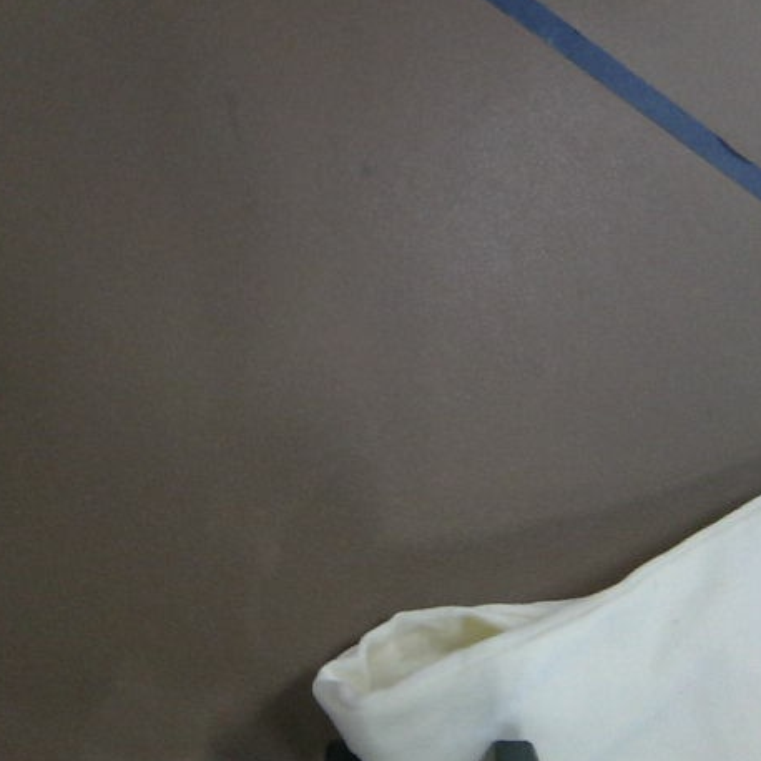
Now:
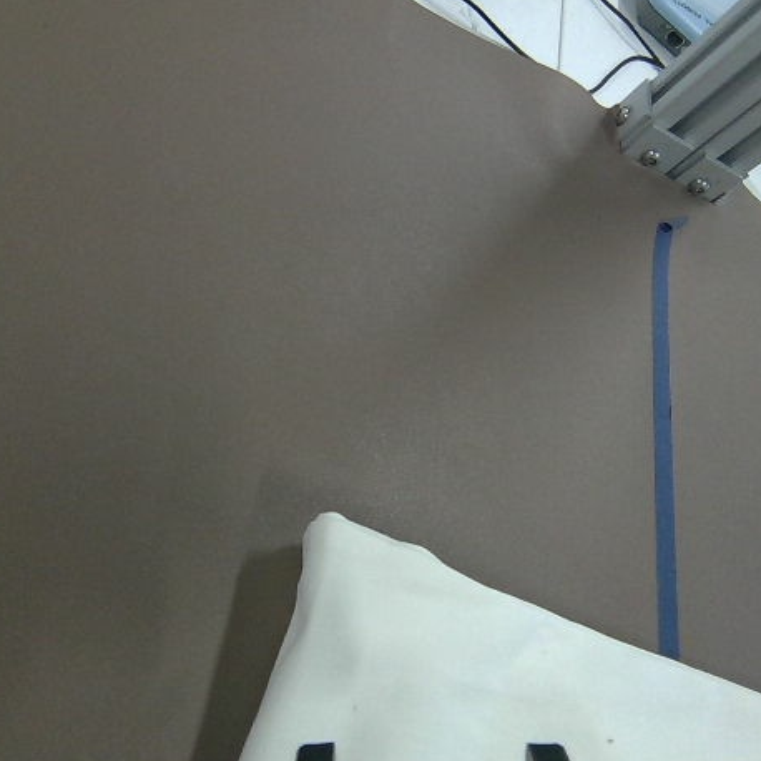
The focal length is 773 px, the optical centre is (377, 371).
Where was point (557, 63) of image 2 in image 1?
out of view
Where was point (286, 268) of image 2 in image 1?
out of view
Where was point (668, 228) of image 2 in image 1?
out of view
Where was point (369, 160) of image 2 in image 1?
out of view
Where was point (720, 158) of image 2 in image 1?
out of view
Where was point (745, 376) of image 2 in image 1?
out of view
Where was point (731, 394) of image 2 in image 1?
out of view
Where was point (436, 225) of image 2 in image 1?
out of view
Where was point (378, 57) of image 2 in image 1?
out of view
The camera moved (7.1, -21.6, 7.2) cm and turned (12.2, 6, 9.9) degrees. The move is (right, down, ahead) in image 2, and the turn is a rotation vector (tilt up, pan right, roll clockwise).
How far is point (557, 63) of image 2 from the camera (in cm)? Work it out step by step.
Same point in image 1: out of view, so can't triangulate
Depth ≈ 59.6 cm
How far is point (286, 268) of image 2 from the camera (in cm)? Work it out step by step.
Same point in image 1: out of view, so can't triangulate
Depth ≈ 27.5 cm
